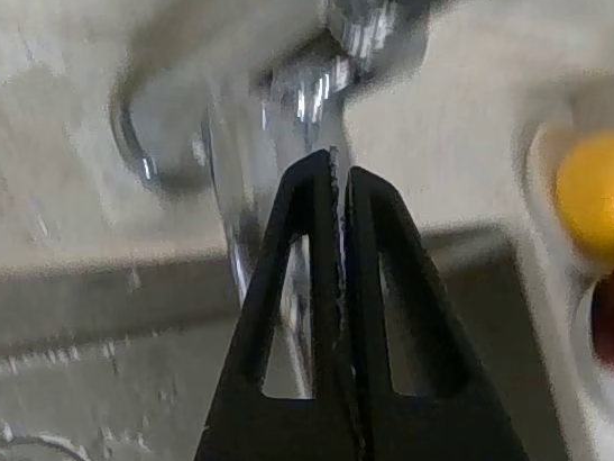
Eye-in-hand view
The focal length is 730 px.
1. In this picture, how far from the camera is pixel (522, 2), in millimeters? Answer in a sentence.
The z-distance from the camera to pixel (522, 2) is 415 millimeters.
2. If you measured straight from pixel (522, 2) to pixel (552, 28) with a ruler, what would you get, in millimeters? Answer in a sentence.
The straight-line distance between pixel (522, 2) and pixel (552, 28) is 54 millimeters.
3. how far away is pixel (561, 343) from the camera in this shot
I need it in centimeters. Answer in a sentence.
Measured from the camera, pixel (561, 343) is 46.5 centimeters away.
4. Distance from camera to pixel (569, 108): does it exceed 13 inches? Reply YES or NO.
YES
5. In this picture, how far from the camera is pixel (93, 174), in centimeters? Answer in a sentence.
The depth of pixel (93, 174) is 27.4 centimeters.
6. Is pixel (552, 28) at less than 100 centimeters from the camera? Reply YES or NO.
YES
